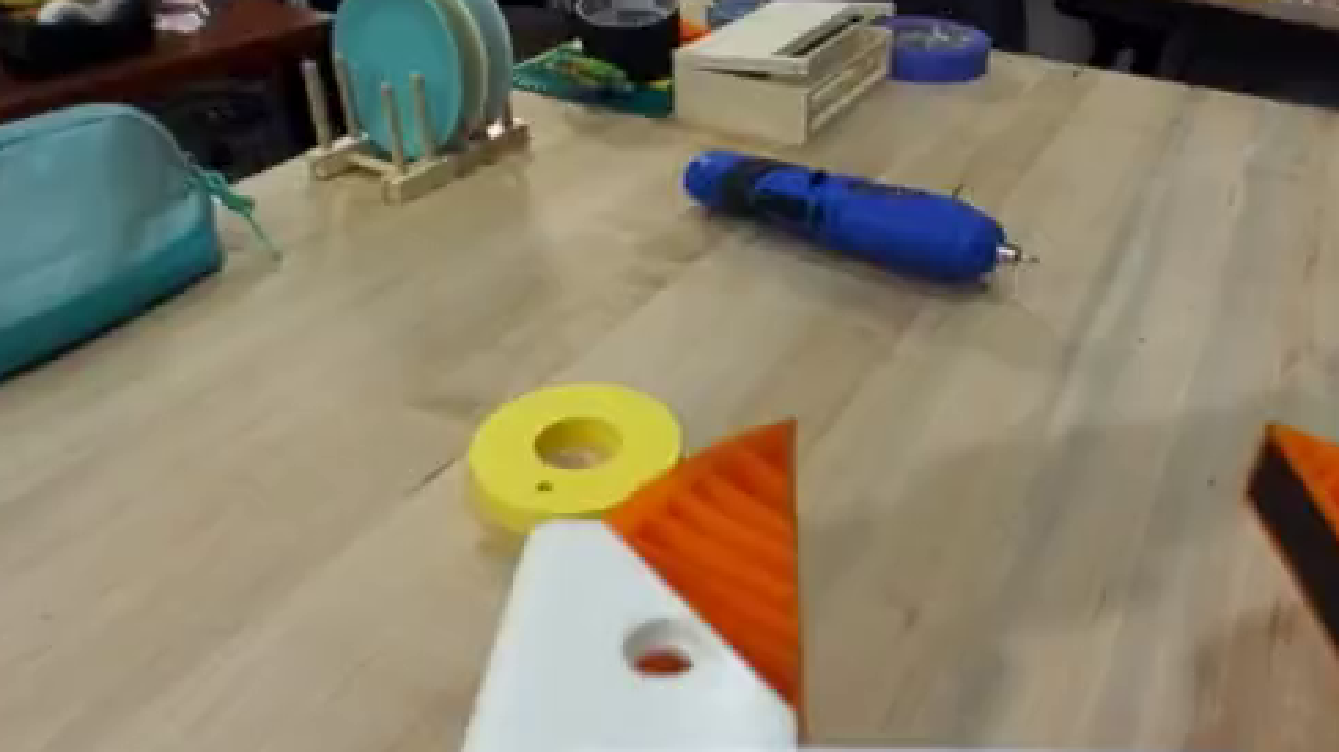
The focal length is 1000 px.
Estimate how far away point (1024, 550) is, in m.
0.408
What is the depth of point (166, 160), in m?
0.539
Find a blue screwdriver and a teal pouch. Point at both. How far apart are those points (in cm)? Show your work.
Blue screwdriver: pixel (917, 231), depth ≈ 56.6 cm
Teal pouch: pixel (69, 237), depth ≈ 48.8 cm
Difference in the image plane ≈ 42.4 cm
Depth difference = 56.6 − 48.8 = 7.8 cm
Total distance = √(difference in the image plane² + depth difference²) = √(42.4² + 7.8²) = 43.1 cm
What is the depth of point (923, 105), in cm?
82.4
